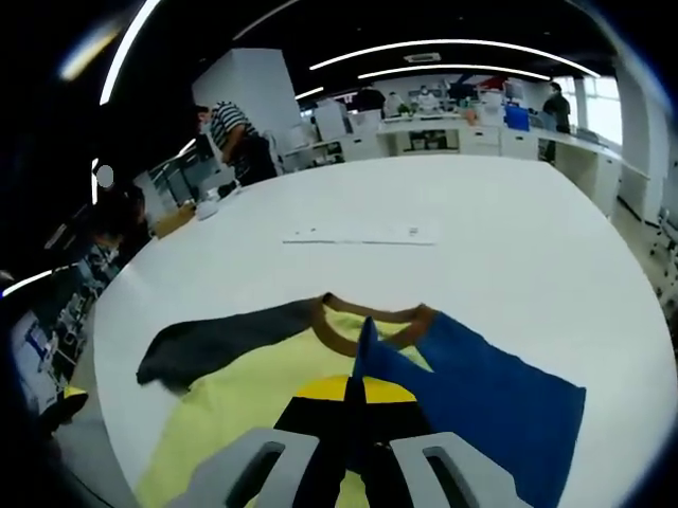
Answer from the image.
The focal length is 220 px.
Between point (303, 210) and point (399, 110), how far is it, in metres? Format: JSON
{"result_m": 4.870}
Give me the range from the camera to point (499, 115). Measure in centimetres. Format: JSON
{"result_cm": 130.1}
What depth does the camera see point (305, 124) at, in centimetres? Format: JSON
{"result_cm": 211.6}
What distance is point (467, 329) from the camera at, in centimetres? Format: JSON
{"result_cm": 19.2}
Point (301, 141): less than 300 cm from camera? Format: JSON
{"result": true}
